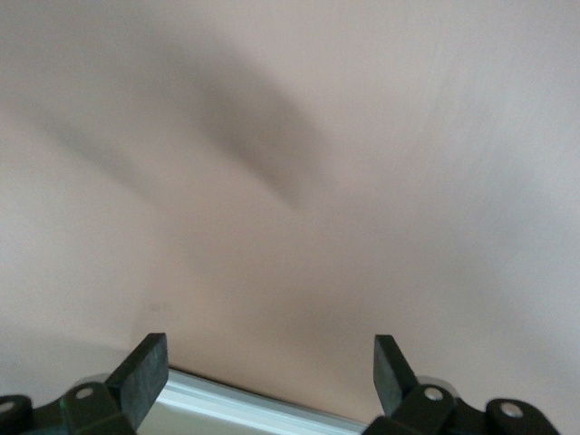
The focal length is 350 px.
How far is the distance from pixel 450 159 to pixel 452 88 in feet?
0.130

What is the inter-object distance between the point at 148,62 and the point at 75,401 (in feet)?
0.528

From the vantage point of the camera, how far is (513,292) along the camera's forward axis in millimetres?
250

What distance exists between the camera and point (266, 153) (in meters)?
0.208

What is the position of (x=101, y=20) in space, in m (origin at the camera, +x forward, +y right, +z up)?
(0.176, -0.096, 0.101)

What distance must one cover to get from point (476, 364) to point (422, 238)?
0.148 meters

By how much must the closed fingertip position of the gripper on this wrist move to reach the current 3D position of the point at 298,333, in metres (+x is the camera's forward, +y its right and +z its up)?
(0.131, 0.015, -0.032)

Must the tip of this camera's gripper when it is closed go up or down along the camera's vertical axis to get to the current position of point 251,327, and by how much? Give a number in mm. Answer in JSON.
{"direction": "down", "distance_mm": 27}

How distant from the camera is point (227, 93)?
0.625 feet

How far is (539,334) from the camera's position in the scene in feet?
0.891

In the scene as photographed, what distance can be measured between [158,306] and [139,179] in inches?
4.69

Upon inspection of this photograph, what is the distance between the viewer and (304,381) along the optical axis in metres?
0.335

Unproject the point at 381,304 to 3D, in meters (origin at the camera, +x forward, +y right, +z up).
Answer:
(0.268, 0.067, -0.063)

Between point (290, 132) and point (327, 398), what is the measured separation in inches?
10.70

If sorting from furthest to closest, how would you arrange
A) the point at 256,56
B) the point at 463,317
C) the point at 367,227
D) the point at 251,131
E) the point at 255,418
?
the point at 255,418, the point at 463,317, the point at 367,227, the point at 251,131, the point at 256,56

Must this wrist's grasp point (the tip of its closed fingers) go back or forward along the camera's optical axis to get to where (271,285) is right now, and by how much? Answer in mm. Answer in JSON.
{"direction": "forward", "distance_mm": 102}

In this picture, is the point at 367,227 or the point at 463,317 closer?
the point at 367,227

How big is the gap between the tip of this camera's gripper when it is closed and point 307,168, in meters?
0.107

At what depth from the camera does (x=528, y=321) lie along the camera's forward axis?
26.4 cm

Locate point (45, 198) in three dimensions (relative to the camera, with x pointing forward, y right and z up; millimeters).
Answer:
(240, -170, 15)

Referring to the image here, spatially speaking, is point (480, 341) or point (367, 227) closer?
point (367, 227)

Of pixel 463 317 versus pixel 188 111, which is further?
pixel 463 317

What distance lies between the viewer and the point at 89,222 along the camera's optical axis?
0.814 feet

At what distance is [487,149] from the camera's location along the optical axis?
19.5cm

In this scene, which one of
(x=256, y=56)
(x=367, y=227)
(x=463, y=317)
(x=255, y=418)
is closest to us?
(x=256, y=56)

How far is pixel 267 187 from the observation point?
220 mm

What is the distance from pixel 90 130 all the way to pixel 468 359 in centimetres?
33.2
